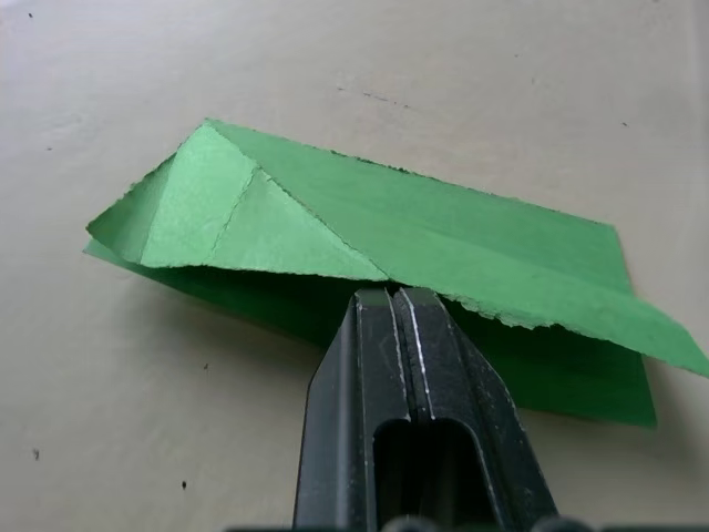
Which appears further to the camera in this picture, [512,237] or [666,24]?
[666,24]

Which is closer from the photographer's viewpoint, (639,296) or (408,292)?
(408,292)

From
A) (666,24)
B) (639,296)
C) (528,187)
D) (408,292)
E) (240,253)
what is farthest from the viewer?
(666,24)

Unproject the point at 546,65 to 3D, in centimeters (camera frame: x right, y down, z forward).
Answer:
(8.7, -9.1, 19.7)

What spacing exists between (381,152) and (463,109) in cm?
4.3

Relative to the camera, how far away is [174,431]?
0.096 metres

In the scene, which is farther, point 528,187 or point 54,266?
point 528,187

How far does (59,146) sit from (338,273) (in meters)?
0.123

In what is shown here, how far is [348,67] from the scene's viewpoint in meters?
0.197

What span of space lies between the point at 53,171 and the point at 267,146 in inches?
2.94

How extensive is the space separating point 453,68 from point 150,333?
166 millimetres

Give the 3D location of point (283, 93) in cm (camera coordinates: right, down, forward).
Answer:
(-3.1, -7.3, 18.5)

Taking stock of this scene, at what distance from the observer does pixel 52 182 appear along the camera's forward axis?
0.140 meters

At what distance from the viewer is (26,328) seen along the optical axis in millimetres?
107

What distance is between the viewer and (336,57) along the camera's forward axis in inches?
7.92

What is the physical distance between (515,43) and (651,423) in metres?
0.177

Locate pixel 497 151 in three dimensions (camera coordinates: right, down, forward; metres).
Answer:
(0.054, -0.043, 0.165)

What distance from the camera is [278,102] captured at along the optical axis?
0.181 metres

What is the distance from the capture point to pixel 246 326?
0.112m

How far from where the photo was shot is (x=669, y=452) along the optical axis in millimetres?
99

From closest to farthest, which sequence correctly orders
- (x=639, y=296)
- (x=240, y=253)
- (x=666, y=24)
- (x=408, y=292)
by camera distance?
(x=408, y=292) < (x=240, y=253) < (x=639, y=296) < (x=666, y=24)

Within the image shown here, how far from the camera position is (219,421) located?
98mm

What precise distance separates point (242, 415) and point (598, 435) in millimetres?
82
